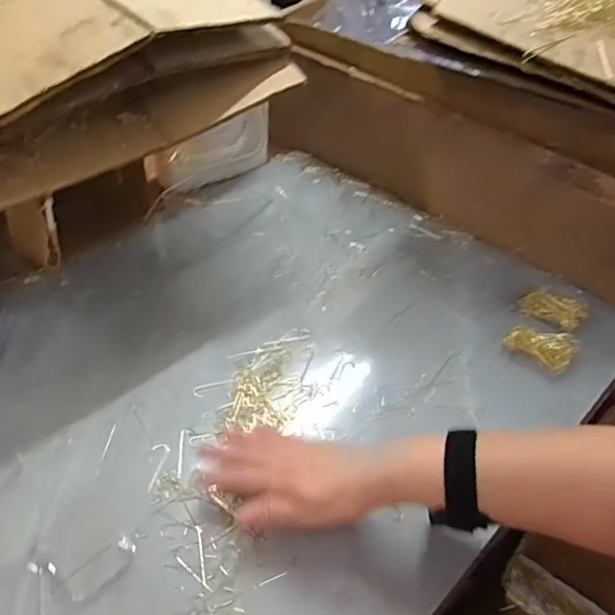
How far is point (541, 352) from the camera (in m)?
0.586
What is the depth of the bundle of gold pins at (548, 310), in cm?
63.2
